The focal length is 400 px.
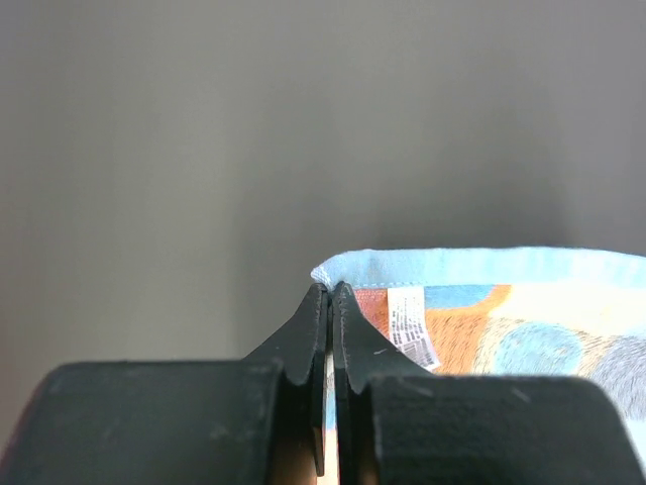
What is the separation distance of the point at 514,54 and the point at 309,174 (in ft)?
0.657

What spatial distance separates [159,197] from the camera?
0.859 ft

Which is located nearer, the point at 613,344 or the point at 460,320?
the point at 460,320

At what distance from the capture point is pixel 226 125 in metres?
0.275

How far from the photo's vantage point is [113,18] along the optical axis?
0.891ft

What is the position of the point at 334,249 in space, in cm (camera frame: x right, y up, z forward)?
(0.4, -0.4, 27.6)

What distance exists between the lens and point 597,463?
29 mm

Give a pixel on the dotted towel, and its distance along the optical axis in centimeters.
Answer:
(505, 303), 17.8 centimeters

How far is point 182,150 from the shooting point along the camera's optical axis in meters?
0.268

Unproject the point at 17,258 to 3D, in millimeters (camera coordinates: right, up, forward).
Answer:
(-194, -9, 244)

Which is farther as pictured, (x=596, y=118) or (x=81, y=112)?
(x=596, y=118)

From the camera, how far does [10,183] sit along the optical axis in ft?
0.815

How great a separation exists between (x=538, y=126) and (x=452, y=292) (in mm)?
219

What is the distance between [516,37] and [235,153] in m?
0.248

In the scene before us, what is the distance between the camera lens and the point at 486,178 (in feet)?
0.986

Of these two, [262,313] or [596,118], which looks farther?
[596,118]

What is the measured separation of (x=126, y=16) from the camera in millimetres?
273

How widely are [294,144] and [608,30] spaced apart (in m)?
0.294
